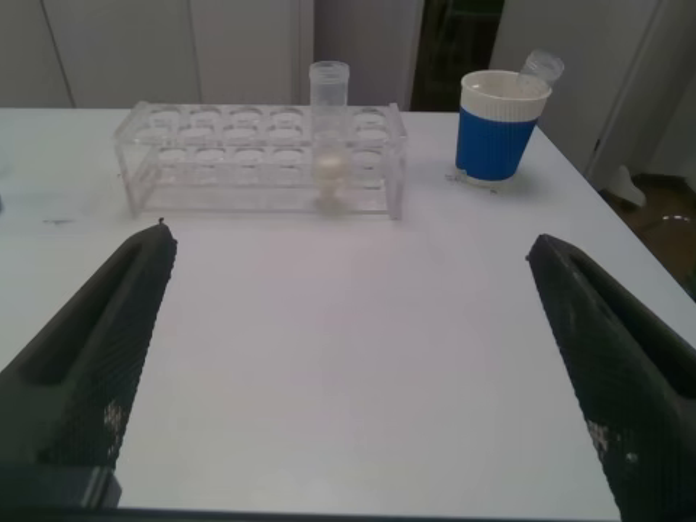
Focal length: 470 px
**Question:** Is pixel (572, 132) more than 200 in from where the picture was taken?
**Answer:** Nope.

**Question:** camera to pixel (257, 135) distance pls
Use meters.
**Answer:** 0.398 m.

